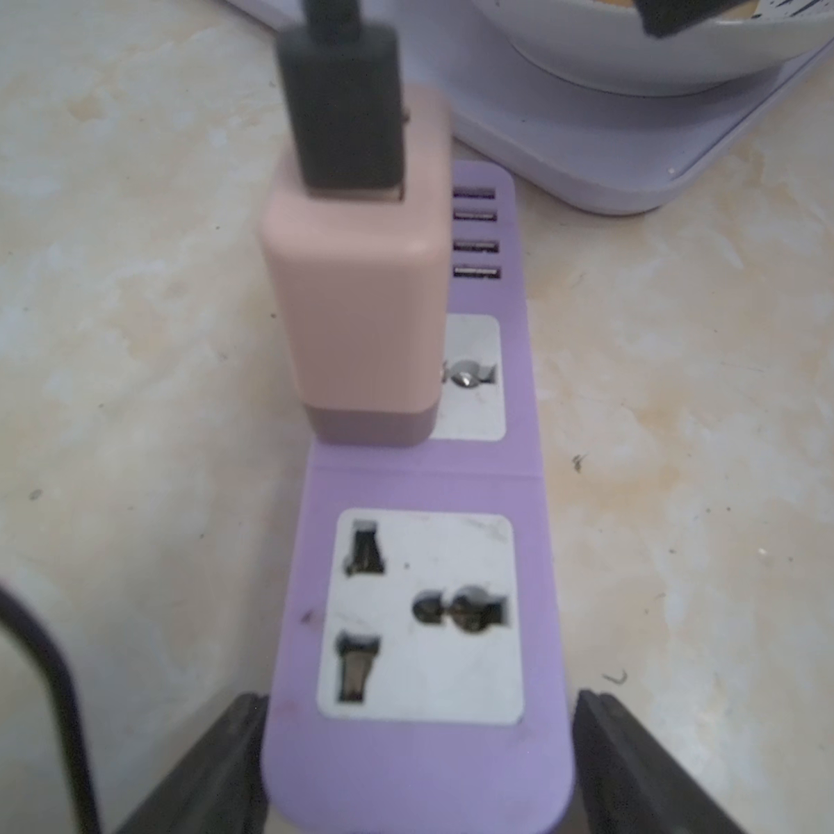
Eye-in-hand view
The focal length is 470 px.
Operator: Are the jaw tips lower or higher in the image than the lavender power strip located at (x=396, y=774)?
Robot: higher
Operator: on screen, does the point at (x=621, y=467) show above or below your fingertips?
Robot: above
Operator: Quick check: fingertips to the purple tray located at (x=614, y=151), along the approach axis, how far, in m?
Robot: ~0.16 m
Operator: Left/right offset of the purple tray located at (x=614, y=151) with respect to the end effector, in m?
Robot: 0.09 m to the right
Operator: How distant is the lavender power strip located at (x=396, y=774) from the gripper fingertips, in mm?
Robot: ~32 mm
